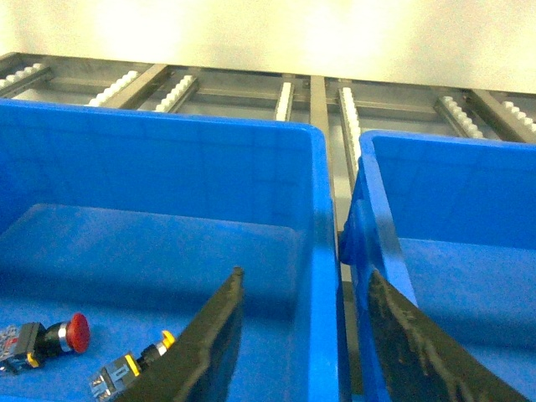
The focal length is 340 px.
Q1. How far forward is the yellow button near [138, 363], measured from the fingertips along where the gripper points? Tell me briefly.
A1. 11.6 centimeters from the fingertips.

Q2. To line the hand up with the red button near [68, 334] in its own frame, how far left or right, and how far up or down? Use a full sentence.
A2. It's 20.6 centimeters left and 19.2 centimeters down in the gripper's frame.

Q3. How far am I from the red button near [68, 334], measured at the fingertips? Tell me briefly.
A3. I estimate 31.4 centimeters.

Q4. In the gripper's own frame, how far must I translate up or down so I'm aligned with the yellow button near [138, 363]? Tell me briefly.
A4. Shift 19.9 centimeters down.

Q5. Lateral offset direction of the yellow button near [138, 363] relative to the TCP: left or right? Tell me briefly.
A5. From what I can see, left.

